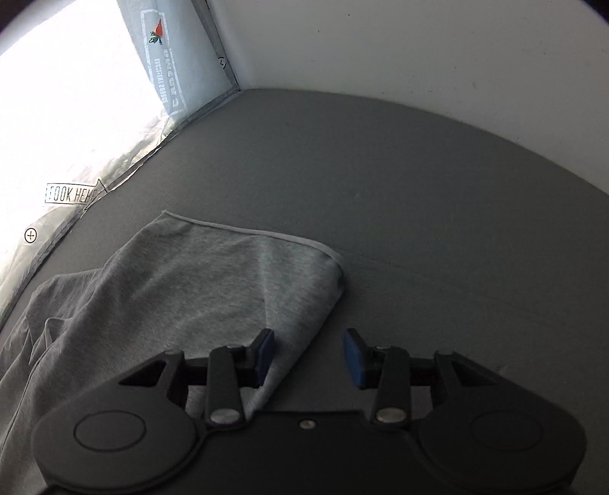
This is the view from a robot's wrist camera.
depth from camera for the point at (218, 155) 35.7cm
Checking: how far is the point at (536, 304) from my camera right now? 16.5cm
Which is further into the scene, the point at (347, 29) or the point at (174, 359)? The point at (347, 29)
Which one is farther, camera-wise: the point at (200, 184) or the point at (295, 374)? The point at (200, 184)
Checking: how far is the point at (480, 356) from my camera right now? 15.8cm
